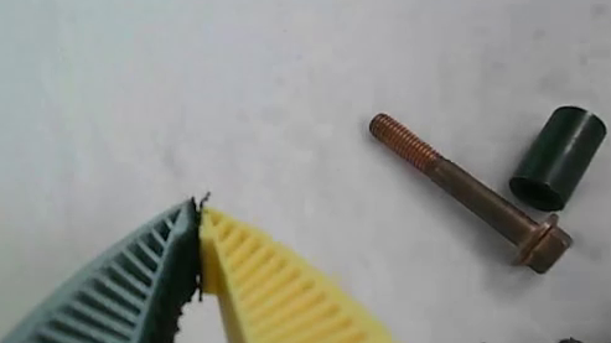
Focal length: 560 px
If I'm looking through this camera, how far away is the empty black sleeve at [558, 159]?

Its depth is about 18 centimeters.

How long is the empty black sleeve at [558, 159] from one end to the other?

I make the empty black sleeve at [558, 159] about 4 centimeters.

